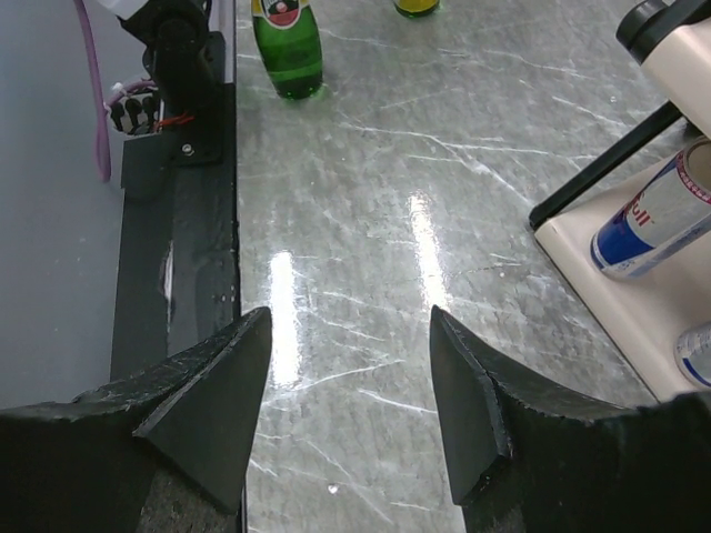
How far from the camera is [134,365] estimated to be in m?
0.404

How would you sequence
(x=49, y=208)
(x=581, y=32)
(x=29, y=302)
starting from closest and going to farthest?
(x=29, y=302) → (x=49, y=208) → (x=581, y=32)

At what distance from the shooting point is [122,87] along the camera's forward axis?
53.2 centimetres

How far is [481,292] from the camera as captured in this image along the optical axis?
415mm

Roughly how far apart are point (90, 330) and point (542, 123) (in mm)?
518

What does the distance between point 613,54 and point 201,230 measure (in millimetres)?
516

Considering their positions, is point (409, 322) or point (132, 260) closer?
point (409, 322)

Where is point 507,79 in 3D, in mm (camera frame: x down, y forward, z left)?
(-217, 510, -168)

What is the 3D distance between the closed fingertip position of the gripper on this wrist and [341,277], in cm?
28.1

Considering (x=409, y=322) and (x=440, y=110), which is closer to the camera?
(x=409, y=322)

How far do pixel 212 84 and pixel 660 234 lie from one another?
0.468 meters

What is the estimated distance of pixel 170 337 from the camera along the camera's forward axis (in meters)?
0.412

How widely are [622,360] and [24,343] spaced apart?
0.559 meters

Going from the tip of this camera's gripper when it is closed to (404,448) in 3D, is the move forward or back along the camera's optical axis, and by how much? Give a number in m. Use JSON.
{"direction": "forward", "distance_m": 0.219}

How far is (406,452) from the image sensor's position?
36.7 centimetres

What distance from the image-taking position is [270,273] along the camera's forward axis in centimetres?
43.6

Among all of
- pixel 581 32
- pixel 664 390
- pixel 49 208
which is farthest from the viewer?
pixel 581 32

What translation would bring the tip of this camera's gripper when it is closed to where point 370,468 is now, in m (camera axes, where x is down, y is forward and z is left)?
(0.152, 0.215, -0.011)

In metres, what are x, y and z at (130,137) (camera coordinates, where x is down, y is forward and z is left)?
(-0.148, 0.505, 0.272)

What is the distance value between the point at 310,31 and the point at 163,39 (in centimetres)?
14.2

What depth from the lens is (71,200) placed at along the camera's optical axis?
47.7cm

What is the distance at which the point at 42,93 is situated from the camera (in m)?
0.534

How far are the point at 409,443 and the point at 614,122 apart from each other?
40.5cm

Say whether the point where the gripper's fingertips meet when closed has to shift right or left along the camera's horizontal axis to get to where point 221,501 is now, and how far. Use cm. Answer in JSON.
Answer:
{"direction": "left", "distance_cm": 2.7}

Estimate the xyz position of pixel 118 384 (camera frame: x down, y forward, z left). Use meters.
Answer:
(0.023, 0.084, 0.048)

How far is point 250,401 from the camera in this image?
12.2 centimetres

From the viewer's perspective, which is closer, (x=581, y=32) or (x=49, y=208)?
(x=49, y=208)
